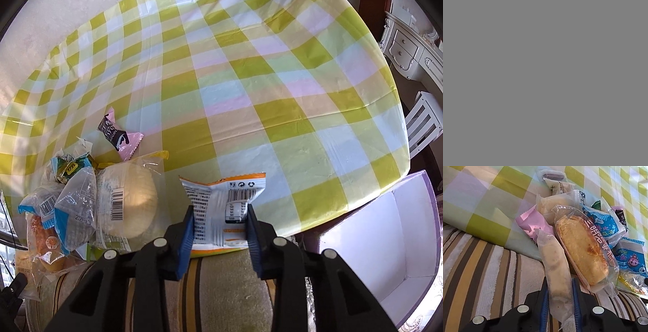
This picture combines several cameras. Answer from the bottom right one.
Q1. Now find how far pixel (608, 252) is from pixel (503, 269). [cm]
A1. 12.6

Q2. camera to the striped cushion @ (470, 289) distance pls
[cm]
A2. 11.2

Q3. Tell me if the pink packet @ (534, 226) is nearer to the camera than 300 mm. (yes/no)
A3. Yes

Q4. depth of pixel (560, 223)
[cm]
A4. 18.2

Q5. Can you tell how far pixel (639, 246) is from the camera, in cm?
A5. 22.4

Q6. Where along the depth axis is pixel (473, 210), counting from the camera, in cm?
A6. 17.2

